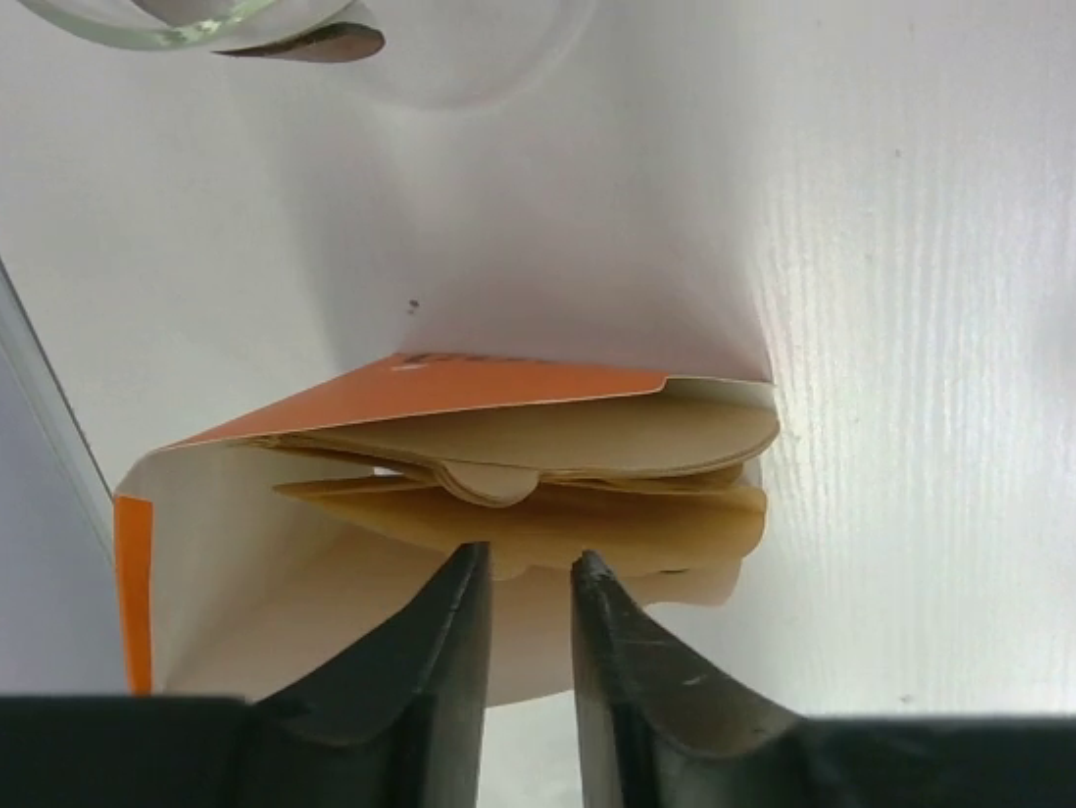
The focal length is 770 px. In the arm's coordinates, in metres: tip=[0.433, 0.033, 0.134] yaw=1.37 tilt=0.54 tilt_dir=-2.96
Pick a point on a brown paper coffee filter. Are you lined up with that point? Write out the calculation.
Brown paper coffee filter: at (643, 534)
Going straight down, the gripper lands at: (605, 408)
Gap right in the picture ≈ 0.017 m
Gap up in the picture ≈ -0.025 m
Picture right, in the arm's axes = (cos(yaw), sin(yaw)) = (cos(1.37), sin(1.37)) = (0.199, 0.980)
Picture up, in the arm's axes = (-sin(yaw), cos(yaw)) = (-0.980, 0.199)
Move = gap right × picture right + gap up × picture up = 0.017 × (0.199, 0.980) + (-0.025) × (-0.980, 0.199) = (0.028, 0.012) m
New position = tip + move = (0.433, 0.033) + (0.028, 0.012) = (0.461, 0.045) m
Length of the move = √(0.028² + 0.012²) = 0.030 m
Lined up (within 0.02 m)? 0.030 ≥ 0.02, so no
